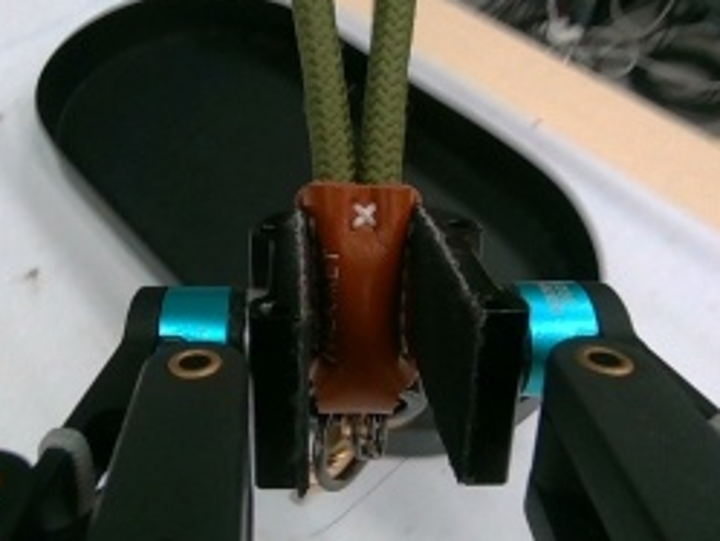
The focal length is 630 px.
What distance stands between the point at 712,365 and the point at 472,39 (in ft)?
0.788

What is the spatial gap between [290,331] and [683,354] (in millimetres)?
236

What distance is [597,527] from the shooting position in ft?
0.222

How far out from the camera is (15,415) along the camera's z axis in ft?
0.751

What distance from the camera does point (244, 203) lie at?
0.292 metres

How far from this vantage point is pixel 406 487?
8.93 inches

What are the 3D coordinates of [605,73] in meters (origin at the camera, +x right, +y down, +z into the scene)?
(0.524, -0.425, 1.389)

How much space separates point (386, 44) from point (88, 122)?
0.270 metres

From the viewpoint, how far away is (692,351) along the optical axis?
0.267m

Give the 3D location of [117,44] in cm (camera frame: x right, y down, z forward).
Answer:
(-14.0, -13.0, 34.3)

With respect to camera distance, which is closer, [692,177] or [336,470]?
[336,470]

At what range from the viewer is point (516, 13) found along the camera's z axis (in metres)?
1.501

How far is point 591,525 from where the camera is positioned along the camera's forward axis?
69mm

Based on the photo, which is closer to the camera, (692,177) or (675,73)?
(692,177)

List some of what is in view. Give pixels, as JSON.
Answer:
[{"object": "olive-green cord-loop keychain", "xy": [354, 308]}]

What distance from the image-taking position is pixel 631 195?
0.316 metres

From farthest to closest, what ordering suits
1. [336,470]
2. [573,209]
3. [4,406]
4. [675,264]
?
[675,264]
[573,209]
[4,406]
[336,470]

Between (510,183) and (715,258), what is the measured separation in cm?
9.5
